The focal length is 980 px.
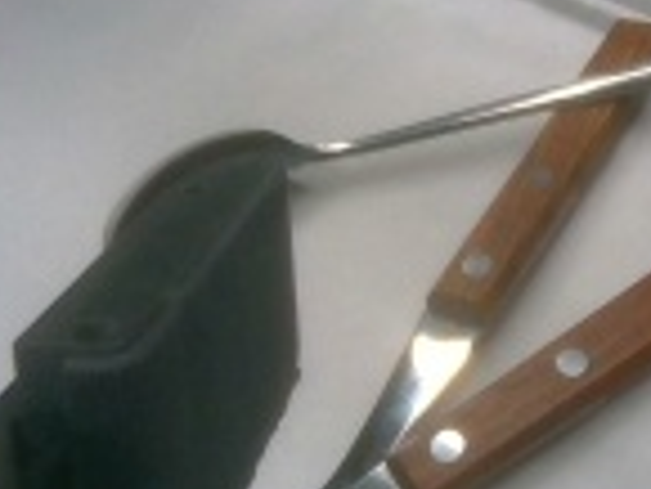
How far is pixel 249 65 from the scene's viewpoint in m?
0.282

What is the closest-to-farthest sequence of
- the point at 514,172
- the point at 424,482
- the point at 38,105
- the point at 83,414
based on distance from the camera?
the point at 83,414, the point at 424,482, the point at 514,172, the point at 38,105

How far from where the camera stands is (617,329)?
178mm

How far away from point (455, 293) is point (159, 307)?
0.403 ft

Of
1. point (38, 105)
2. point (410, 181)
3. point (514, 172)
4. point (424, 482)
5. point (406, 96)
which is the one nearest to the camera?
point (424, 482)

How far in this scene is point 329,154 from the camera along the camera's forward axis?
0.241 metres

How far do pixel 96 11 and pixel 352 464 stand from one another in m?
0.193

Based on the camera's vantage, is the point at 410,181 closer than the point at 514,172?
No

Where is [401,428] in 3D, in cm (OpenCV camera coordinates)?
(1.5, 3.5, 18.9)

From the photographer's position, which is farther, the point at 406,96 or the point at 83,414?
the point at 406,96

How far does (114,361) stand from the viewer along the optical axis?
0.226ft

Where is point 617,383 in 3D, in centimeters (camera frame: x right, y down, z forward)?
(5.3, 2.6, 17.5)

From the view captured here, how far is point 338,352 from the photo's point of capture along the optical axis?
20.9 centimetres

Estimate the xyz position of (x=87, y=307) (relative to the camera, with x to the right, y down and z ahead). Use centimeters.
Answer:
(-1.7, 0.4, 7.6)

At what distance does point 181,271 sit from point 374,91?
186mm

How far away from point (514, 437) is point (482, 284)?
3.3 centimetres

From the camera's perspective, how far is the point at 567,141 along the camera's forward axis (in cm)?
21.3

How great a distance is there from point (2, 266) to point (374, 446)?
0.114m

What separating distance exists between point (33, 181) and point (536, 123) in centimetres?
13.2

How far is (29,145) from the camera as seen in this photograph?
11.20 inches

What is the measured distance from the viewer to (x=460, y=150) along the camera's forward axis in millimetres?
237

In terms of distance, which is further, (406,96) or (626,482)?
(406,96)

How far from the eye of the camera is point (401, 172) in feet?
0.782
